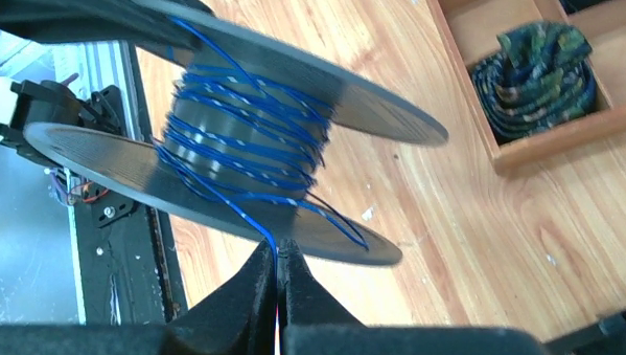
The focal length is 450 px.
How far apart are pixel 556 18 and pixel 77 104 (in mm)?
495

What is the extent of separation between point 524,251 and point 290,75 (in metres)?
0.29

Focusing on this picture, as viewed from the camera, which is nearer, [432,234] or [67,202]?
[432,234]

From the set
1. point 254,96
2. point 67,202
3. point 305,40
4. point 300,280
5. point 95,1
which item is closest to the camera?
point 300,280

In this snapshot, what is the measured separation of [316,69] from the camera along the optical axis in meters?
0.16

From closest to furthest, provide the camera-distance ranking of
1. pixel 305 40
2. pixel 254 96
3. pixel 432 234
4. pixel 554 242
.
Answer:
pixel 254 96 → pixel 554 242 → pixel 432 234 → pixel 305 40

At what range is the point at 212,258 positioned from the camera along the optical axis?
495mm

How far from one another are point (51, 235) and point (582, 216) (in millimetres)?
629

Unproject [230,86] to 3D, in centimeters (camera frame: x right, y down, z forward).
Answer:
(-3.6, -4.0, 19.6)

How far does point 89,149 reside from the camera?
7.28 inches

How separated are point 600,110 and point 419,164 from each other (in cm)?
15.0

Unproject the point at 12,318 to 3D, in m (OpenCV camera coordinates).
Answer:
(-0.413, 0.193, 0.593)

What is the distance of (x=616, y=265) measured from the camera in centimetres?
34.9

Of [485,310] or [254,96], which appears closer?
[254,96]

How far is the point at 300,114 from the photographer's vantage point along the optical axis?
20.7 centimetres

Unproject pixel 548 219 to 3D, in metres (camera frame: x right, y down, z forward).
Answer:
(0.194, 0.035, 0.376)

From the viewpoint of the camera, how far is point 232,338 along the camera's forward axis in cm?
6.5

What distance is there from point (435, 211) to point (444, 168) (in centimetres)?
4.1

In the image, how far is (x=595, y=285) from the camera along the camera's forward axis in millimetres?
350

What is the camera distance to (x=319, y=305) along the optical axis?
0.290 ft

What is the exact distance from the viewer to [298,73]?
17.8 centimetres

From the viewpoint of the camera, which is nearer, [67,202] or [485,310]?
[485,310]

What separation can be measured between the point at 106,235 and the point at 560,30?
0.53 meters
